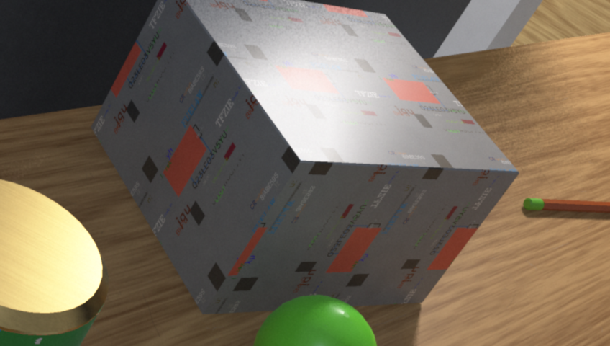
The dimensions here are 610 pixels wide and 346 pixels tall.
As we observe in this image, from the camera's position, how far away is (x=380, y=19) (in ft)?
2.420

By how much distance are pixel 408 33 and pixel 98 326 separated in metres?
0.851

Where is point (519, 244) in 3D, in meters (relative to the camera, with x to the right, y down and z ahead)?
(0.137, 0.046, 0.831)

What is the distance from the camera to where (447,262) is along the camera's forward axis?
70.1cm

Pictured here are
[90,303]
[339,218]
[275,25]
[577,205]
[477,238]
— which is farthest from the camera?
[577,205]

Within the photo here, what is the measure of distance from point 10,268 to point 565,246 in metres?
0.544

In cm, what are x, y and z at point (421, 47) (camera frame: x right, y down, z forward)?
(12.7, -13.7, 142.3)

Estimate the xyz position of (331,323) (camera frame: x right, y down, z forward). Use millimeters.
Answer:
(12, 65, 564)

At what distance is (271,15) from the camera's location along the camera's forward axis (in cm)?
66.9

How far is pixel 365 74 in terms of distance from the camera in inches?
26.37

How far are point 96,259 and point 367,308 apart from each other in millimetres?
302

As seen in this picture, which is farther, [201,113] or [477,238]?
[477,238]

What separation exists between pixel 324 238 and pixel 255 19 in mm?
118

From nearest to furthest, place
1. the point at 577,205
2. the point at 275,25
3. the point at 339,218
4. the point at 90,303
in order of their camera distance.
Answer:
the point at 90,303
the point at 339,218
the point at 275,25
the point at 577,205

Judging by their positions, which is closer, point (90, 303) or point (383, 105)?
point (90, 303)

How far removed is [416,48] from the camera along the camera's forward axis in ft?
4.645

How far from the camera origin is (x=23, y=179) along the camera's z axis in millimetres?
628

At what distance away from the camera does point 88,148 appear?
67.5 centimetres

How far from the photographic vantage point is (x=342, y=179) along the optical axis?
0.595 m

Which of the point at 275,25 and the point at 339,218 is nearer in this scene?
the point at 339,218

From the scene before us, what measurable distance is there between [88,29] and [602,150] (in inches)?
16.06

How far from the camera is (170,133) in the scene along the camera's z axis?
25.10 inches
